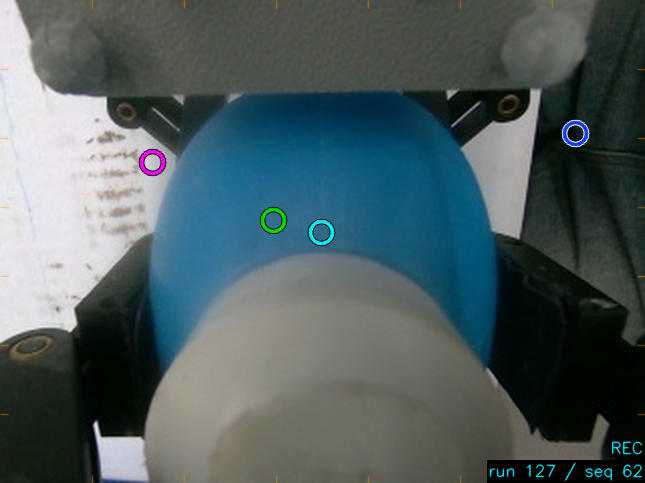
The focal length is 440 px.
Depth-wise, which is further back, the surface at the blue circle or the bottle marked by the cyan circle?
surface at the blue circle
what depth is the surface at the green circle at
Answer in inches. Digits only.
2.9
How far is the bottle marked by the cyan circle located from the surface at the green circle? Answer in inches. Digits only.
0.3
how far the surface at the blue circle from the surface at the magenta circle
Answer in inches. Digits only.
13.4
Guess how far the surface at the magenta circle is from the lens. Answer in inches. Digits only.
9.9
